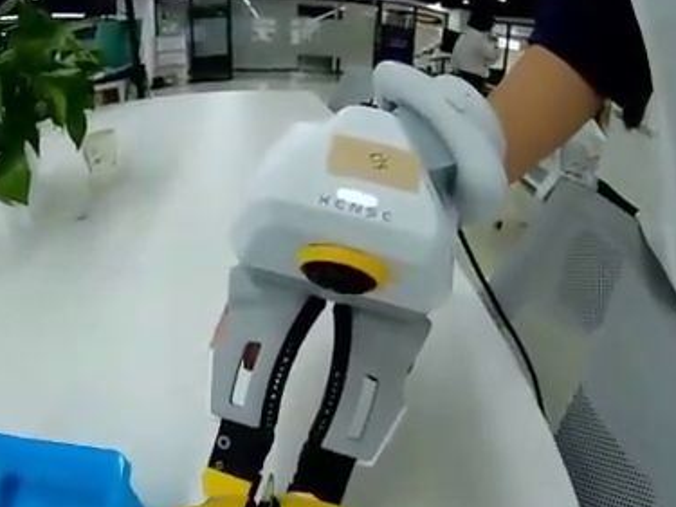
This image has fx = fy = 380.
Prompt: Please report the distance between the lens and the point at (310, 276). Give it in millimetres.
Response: 113 millimetres

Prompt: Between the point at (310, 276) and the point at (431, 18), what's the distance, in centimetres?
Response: 656.4 centimetres

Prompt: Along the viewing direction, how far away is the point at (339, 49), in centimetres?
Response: 568.0 centimetres

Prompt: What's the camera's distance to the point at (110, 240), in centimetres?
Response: 39.6 centimetres

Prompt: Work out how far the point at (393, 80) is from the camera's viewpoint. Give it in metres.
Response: 0.120 metres

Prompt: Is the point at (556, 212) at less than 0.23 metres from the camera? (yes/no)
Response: no

